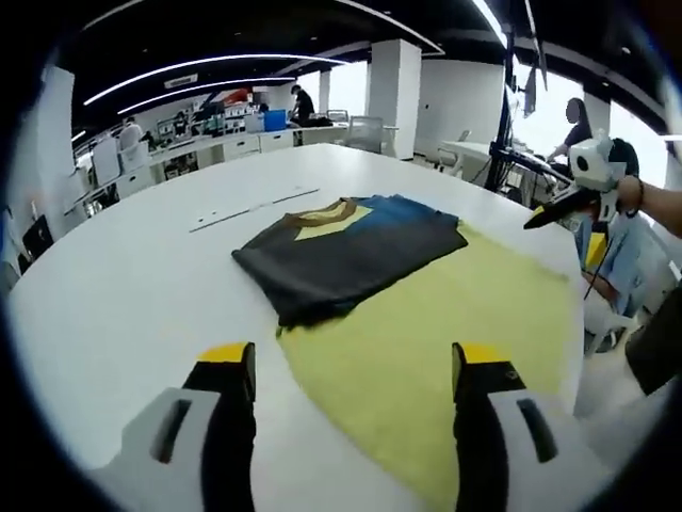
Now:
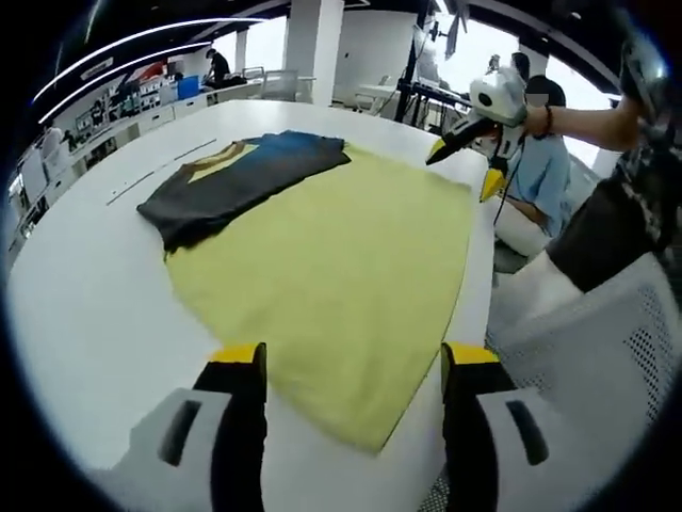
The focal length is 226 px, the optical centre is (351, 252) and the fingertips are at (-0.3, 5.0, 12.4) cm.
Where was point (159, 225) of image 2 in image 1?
[265, 287]
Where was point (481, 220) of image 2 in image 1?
[580, 316]
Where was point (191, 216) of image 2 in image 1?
[310, 290]
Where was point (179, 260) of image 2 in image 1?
[298, 341]
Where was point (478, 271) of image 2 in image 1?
[573, 363]
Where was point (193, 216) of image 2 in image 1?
[313, 291]
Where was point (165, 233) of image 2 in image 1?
[280, 304]
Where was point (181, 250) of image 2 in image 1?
[300, 329]
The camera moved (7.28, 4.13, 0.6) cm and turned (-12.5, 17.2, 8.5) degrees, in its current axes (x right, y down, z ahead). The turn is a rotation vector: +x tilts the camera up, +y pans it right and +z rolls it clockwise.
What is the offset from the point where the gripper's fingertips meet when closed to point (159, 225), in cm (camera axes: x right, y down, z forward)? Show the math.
Match in image 1: (265, 287)
Lens distortion: too large to triangulate
Estimated depth ≈ 19.2 cm
Right of the camera ≈ -22.6 cm
Down from the camera ≈ -3.2 cm
Offset = (right, down, depth) - fingertips = (-22.6, -3.2, 19.2) - (-0.3, 5.0, 12.4) = (-22.3, -8.2, 6.8) cm
Would the fingertips close on that exact spot? no
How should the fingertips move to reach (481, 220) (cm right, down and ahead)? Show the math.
Match in image 1: (580, 316)
Lens distortion: too large to triangulate
Estimated depth ≈ 27.8 cm
Right of the camera ≈ 18.3 cm
Down from the camera ≈ -4.6 cm
Offset = (right, down, depth) - fingertips = (18.3, -4.6, 27.8) - (-0.3, 5.0, 12.4) = (18.6, -9.6, 15.4) cm
Would the fingertips close on that exact spot? no
